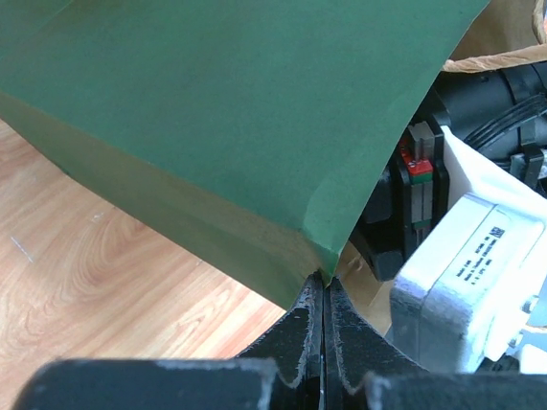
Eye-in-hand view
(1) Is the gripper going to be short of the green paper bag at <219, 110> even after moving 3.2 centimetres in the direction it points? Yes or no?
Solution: yes
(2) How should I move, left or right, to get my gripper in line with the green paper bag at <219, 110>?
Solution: left
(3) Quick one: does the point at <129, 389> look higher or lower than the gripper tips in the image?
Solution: lower
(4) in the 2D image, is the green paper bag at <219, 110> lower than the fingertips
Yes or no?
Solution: no
